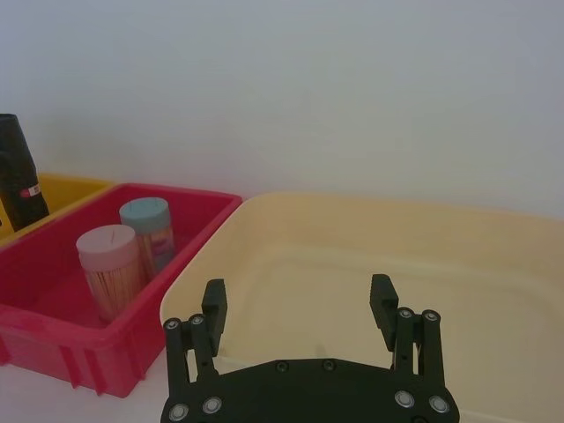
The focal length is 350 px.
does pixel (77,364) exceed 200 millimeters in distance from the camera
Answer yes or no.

Yes

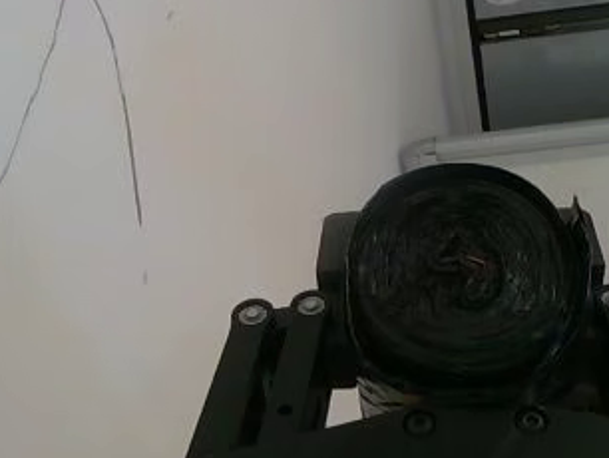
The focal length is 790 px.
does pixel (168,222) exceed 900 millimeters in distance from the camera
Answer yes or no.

No

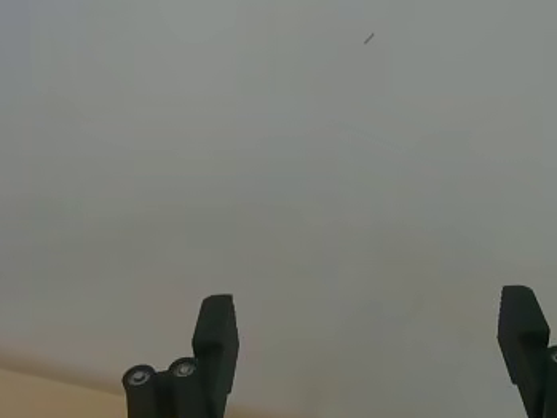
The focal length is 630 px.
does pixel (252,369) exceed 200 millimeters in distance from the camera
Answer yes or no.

Yes

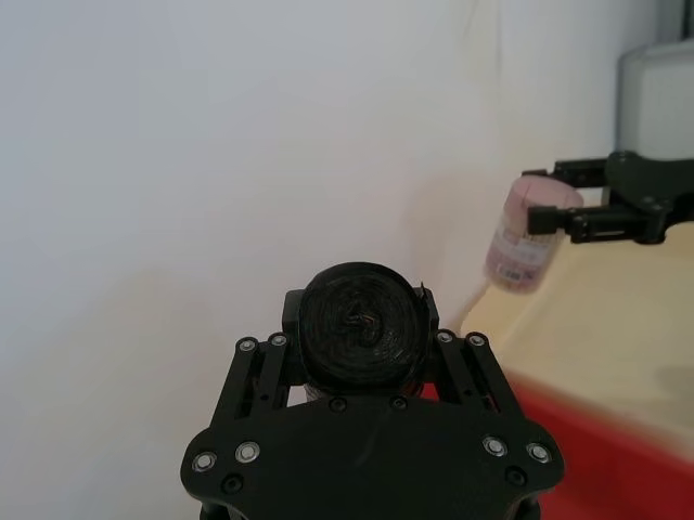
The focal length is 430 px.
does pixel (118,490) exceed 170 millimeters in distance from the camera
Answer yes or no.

Yes

